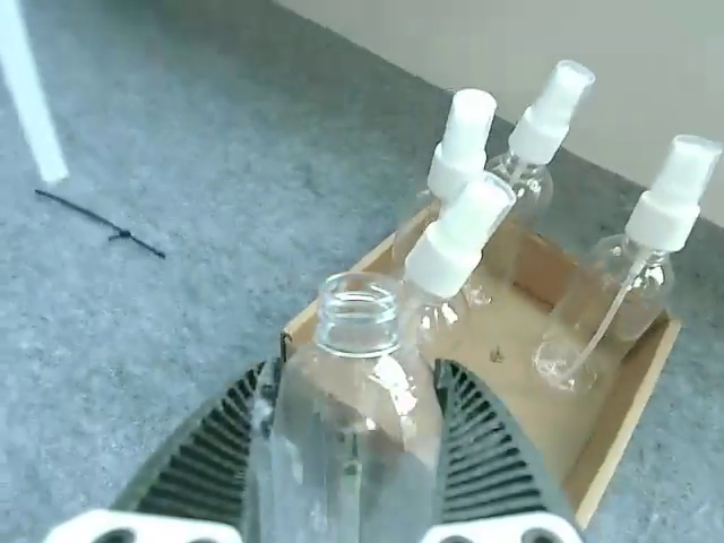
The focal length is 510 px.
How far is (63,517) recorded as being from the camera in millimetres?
221

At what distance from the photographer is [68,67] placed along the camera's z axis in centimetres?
44.5

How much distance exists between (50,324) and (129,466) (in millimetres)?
100

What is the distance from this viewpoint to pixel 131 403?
0.259 meters

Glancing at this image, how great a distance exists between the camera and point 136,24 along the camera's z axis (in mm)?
504

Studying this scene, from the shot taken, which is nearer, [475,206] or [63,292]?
[475,206]

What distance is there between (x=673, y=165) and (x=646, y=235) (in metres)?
0.030

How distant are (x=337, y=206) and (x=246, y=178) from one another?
72mm

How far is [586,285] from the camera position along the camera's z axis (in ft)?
0.799

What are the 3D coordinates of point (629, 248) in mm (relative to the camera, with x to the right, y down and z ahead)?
(111, -10, 223)

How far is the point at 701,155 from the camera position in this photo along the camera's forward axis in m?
0.192

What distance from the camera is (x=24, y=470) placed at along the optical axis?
0.233 m

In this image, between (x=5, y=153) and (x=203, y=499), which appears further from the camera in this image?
(x=5, y=153)

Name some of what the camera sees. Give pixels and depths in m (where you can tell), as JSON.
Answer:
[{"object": "black cable tie", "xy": [125, 234]}, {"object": "box", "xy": [634, 396], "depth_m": 0.247}, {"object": "clear bottle", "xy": [359, 430]}]

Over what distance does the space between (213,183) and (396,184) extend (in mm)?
135

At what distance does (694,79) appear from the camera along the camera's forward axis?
0.355 meters

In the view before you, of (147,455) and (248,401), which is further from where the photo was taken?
(147,455)

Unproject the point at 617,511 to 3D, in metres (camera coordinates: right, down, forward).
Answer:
(0.118, 0.116, 0.248)
